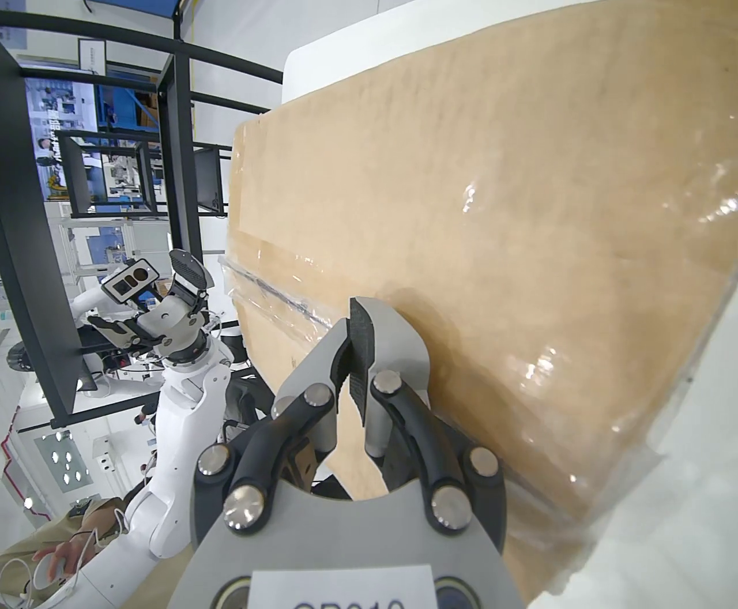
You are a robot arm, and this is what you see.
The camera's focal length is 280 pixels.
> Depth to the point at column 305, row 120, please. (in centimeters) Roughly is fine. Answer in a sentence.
From the viewpoint of this photo, the point at column 305, row 120 is 16 centimeters away.
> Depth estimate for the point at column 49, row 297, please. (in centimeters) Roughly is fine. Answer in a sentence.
Relative to the camera, the point at column 49, row 297 sits at a depth of 60 centimeters.
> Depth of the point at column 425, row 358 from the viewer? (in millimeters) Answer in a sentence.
Looking through the camera, the point at column 425, row 358 is about 91 millimeters away.
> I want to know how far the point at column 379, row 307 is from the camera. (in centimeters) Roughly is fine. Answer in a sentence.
The point at column 379, row 307 is at a depth of 10 centimeters.
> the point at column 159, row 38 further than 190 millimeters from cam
yes
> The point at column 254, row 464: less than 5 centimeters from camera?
no
